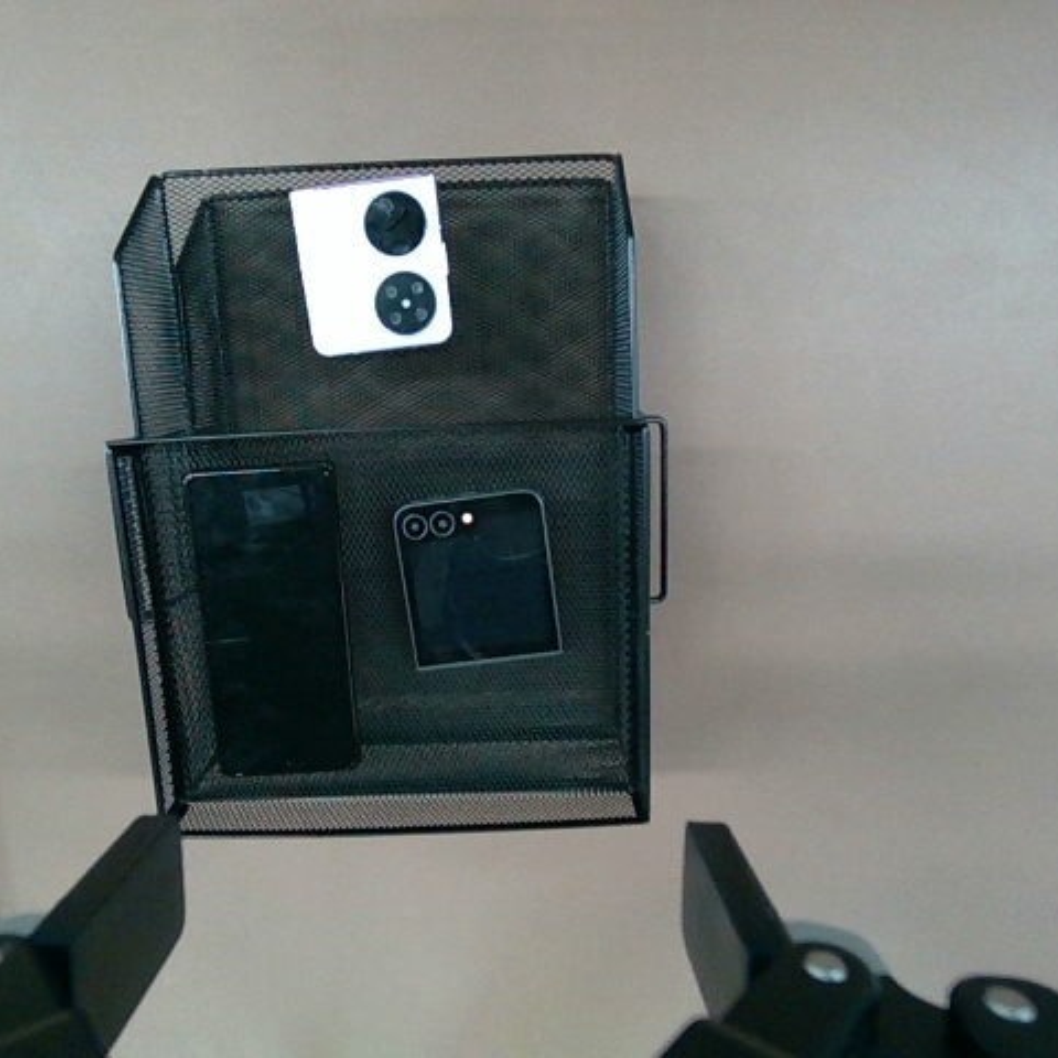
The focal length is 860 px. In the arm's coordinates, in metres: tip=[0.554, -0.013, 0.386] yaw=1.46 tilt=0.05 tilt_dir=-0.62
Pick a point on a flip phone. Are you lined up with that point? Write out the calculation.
Flip phone: at (481, 578)
Spot straight below the gripper: (482, 574)
Gap right in the image ≈ -0.001 m
Gap up in the image ≈ -0.002 m
Image right, in the arm's axes = (cos(yaw), sin(yaw)) = (cos(1.46), sin(1.46)) = (0.111, 0.994)
Image up, in the arm's axes = (-sin(yaw), cos(yaw)) = (-0.994, 0.111)
Move = gap right · image right + gap up · image up = -0.001 · (0.111, 0.994) + (-0.002) · (-0.994, 0.111) = (0.002, -0.001) m
Target = tip + move = (0.554, -0.013) + (0.002, -0.001) = (0.556, -0.014) m
Length of the move = √(0.002² + (-0.001)²) = 0.002 m
Lined up (within 0.02 m)? 0.002 < 0.02, so yes
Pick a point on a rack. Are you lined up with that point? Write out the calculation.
Rack: at (547, 331)
Spot straight below the gripper: (482, 574)
Gap right in the image ≈ 0.037 m
Gap up in the image ≈ 0.122 m
Image right, in the arm's axes = (cos(yaw), sin(yaw)) = (cos(1.46), sin(1.46)) = (0.111, 0.994)
Image up, in the arm's axes = (-sin(yaw), cos(yaw)) = (-0.994, 0.111)
Move = gap right · image right + gap up · image up = 0.037 · (0.111, 0.994) + 0.122 · (-0.994, 0.111) = (-0.117, 0.050) m
Target = tip + move = (0.554, -0.013) + (-0.117, 0.050) = (0.437, 0.037) m
Length of the move = √((-0.117)² + 0.050²) = 0.127 m
Lined up (within 0.02 m)? 0.127 ≥ 0.02, so no
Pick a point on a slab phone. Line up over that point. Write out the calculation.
Slab phone: at (270, 618)
Spot straight below the gripper: (482, 574)
Gap right in the image ≈ -0.106 m
Gap up in the image ≈ -0.023 m
Image right, in the arm's axes = (cos(yaw), sin(yaw)) = (cos(1.46), sin(1.46)) = (0.111, 0.994)
Image up, in the arm's axes = (-sin(yaw), cos(yaw)) = (-0.994, 0.111)
Move = gap right · image right + gap up · image up = -0.106 · (0.111, 0.994) + (-0.023) · (-0.994, 0.111) = (0.011, -0.108) m
Target = tip + move = (0.554, -0.013) + (0.011, -0.108) = (0.565, -0.121) m
Length of the move = √(0.011² + (-0.108)²) = 0.109 m
Already lined up (within 0.02 m)? 0.109 ≥ 0.02, so no
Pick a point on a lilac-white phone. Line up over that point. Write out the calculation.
Lilac-white phone: at (373, 265)
Spot straight below the gripper: (482, 574)
Gap right in the image ≈ -0.056 m
Gap up in the image ≈ 0.151 m
Image right, in the arm's axes = (cos(yaw), sin(yaw)) = (cos(1.46), sin(1.46)) = (0.111, 0.994)
Image up, in the arm's axes = (-sin(yaw), cos(yaw)) = (-0.994, 0.111)
Move = gap right · image right + gap up · image up = -0.056 · (0.111, 0.994) + 0.151 · (-0.994, 0.111) = (-0.156, -0.039) m
Target = tip + move = (0.554, -0.013) + (-0.156, -0.039) = (0.398, -0.052) m
Length of the move = √((-0.156)² + (-0.039)²) = 0.161 m
Already lined up (within 0.02 m)? 0.161 ≥ 0.02, so no
